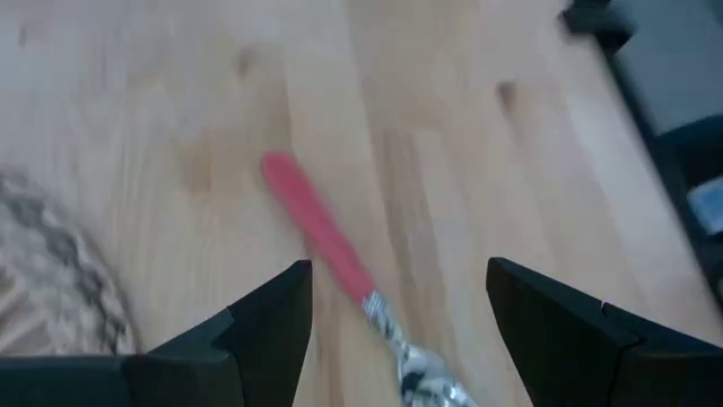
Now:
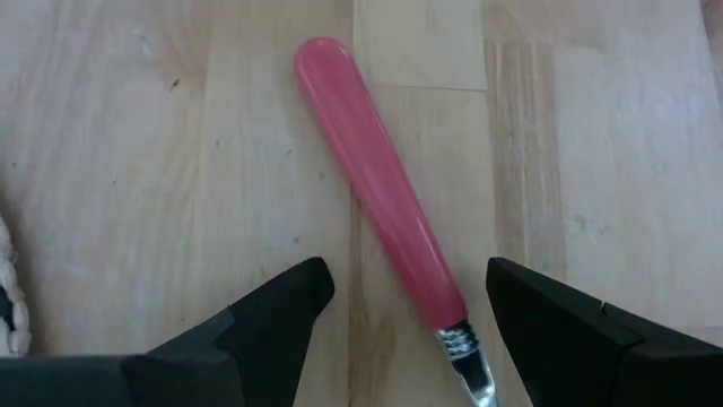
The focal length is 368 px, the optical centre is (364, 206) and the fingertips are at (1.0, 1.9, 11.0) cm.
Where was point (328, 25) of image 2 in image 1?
[275, 140]
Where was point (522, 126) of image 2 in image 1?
[398, 181]
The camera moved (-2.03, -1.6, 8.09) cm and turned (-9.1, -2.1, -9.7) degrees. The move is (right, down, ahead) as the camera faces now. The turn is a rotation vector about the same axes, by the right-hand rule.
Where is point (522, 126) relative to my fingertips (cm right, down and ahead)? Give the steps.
Match in image 1: (398, 181)
Lens distortion: small
Corrected for the turn = (398, 181) rotated by (9.1, 2.1, 9.7) degrees = (421, 129)
Disparity in x = 421 − 522 = -101 px
Pixels from centre = 421 − 364 = 57 px
Depth = (focal length × move right − pixels from centre × move ahead) ÷ disparity = (368 × (-2.03) − 57 × 8.09) ÷ (-101) = (-747.04 − 461.13) ÷ (-101) = -1208.17 ÷ (-101) = 12.0 cm
Right of the camera = (x − centre x) × depth ÷ focal length = (522 − 364) × 12.0 ÷ 368 = 5.2 cm
Down from the camera = (y − centre y) × depth ÷ focal length = (126 − 206) × 12.0 ÷ 368 = -2.6 cm
Offset = (right, down, depth) − fingertips = (5.2, -2.6, 12.0) − (1.0, 1.9, 11.0) = (4.2, -4.5, 1.0) cm
Between the fingers? no
